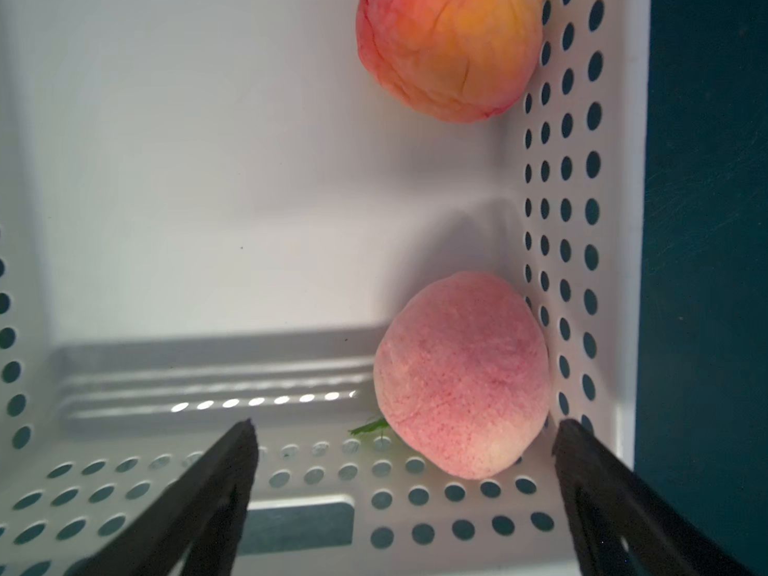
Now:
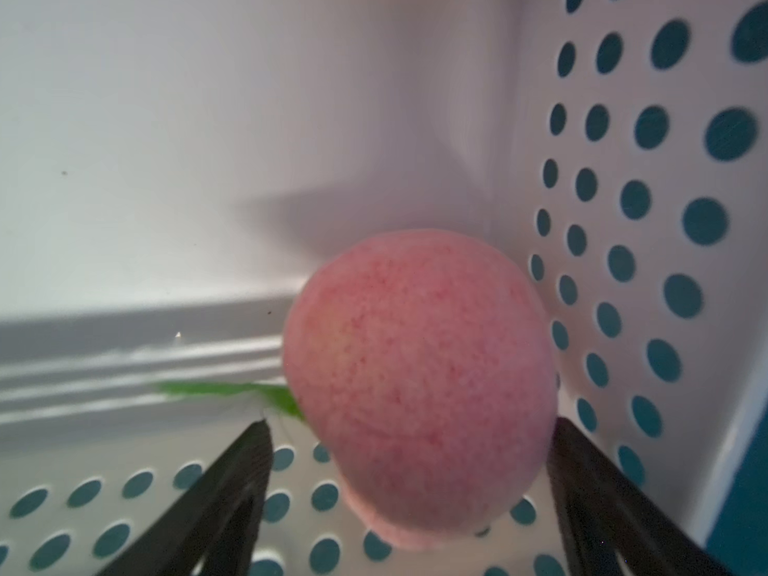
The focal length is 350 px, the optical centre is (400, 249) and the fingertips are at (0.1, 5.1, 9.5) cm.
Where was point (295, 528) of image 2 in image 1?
[361, 485]
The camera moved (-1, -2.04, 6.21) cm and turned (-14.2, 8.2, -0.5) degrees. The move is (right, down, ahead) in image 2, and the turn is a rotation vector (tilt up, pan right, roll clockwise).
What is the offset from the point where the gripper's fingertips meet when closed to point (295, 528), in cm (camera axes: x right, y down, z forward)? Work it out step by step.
Same point in image 1: (361, 485)
Lens distortion: small
With the camera's turn undone = (361, 485) rotated by (14.2, -8.2, 0.5) degrees = (315, 378)
Parallax in y = 378 − 528 = -150 px
Pixels from centre = 378 − 249 = 129 px
Depth = (focal length × move down − pixels from centre × move ahead) / parallax = (350 × (-2.04) − 129 × 6.21) / (-150) = (-714 − 801.09) / (-150) = -1515.09 / (-150) = 10.1 cm
Right of the camera ≈ -3.0 cm
Down from the camera ≈ 7.6 cm
Offset = (right, down, depth) − fingertips = (-3.0, 7.6, 10.1) − (0.1, 5.1, 9.5) = (-3.1, 2.5, 0.6) cm
If I closed now, would that point be between the fingertips? no
